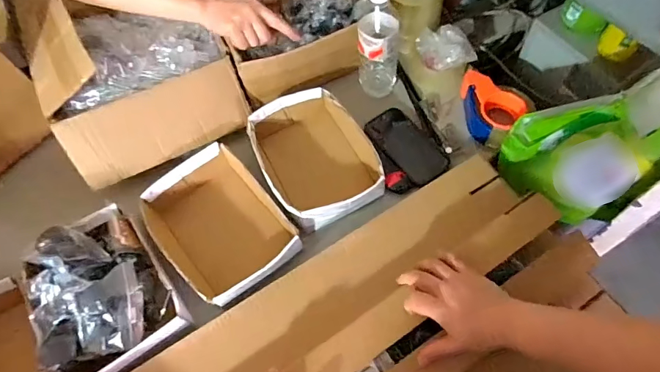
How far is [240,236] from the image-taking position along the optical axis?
716 millimetres

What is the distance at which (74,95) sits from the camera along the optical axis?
697mm

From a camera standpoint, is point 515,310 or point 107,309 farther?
point 107,309

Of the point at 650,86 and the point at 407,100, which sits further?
the point at 407,100

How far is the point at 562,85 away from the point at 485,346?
60.9 centimetres

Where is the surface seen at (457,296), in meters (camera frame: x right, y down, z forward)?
(0.155, 0.134, 0.495)

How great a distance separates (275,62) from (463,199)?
0.397 m

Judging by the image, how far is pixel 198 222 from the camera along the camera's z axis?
71.7 centimetres

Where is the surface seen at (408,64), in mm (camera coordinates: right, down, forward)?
(162, -247, 833)

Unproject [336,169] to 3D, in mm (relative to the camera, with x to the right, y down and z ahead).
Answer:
(14, -32, 826)

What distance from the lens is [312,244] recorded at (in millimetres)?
692

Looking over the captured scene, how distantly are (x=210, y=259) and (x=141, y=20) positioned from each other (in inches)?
19.27

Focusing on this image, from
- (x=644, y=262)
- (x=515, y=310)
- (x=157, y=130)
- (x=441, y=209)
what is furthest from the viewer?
(x=644, y=262)

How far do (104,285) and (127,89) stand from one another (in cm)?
34.2

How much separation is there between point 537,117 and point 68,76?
757mm

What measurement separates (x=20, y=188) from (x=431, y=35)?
872 mm

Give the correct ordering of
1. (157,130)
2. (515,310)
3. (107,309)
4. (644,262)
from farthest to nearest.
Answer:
1. (644,262)
2. (157,130)
3. (107,309)
4. (515,310)

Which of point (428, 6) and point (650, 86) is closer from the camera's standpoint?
point (650, 86)

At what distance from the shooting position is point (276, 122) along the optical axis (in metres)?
0.772

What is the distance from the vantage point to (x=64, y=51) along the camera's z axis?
703 mm

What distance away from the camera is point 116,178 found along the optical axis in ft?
2.404

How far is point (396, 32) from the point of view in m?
0.696

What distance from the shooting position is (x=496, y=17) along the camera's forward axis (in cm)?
92.4
